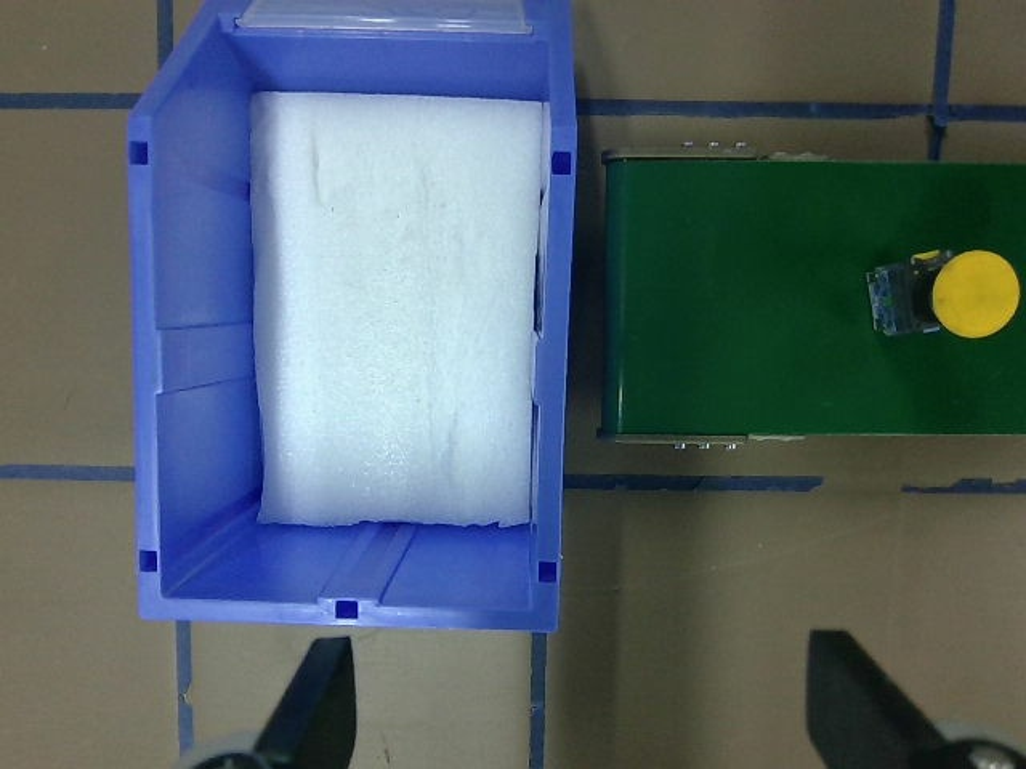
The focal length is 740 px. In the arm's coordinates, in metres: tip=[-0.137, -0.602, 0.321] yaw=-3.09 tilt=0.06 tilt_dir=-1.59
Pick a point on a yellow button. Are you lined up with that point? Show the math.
Yellow button: pixel (973, 297)
Going straight down, the gripper lands at: (546, 489)
Offset right in the picture ≈ 0.191 m
Offset up in the picture ≈ 0.083 m
Picture right, in the arm's axes = (cos(yaw), sin(yaw)) = (cos(-3.09), sin(-3.09)) = (-0.999, -0.052)
Picture up, in the arm's axes = (-sin(yaw), cos(yaw)) = (0.052, -0.999)
Move = offset right × picture right + offset up × picture up = 0.191 × (-0.999, -0.052) + 0.083 × (0.052, -0.999) = (-0.186, -0.093) m
Goal = tip + move = (-0.137, -0.602) + (-0.186, -0.093) = (-0.323, -0.695) m
Length of the move = √((-0.186)² + (-0.093)²) = 0.208 m
Lined up (within 0.02 m)? 0.208 ≥ 0.02, so no
